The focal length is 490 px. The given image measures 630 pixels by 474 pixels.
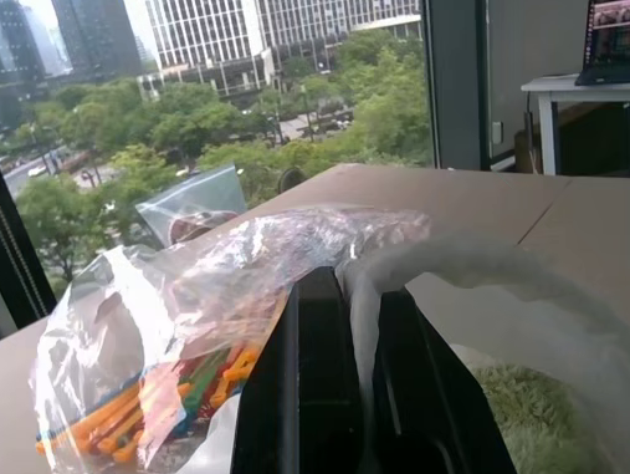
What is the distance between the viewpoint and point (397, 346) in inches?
2.70

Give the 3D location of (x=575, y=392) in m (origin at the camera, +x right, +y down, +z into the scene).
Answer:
(0.051, 0.031, 0.097)

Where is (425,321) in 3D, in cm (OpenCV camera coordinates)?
(1.6, 1.3, 7.3)

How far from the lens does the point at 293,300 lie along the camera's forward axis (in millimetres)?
76

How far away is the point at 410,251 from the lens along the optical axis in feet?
0.298

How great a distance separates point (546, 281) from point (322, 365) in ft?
0.202

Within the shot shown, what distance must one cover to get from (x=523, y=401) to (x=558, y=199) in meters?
0.589

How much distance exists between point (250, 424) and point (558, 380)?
0.068 meters

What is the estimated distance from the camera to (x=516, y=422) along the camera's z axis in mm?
93

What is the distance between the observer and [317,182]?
2.674 feet

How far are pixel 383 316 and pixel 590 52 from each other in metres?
1.292

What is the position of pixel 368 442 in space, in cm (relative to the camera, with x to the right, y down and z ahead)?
(0.7, 2.7, 6.3)

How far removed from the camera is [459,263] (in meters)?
0.098

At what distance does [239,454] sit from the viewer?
61 millimetres

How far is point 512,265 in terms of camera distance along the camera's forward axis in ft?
0.332

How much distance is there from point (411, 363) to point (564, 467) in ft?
0.143

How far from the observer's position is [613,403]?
0.098 m

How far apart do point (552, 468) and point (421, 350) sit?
40 millimetres
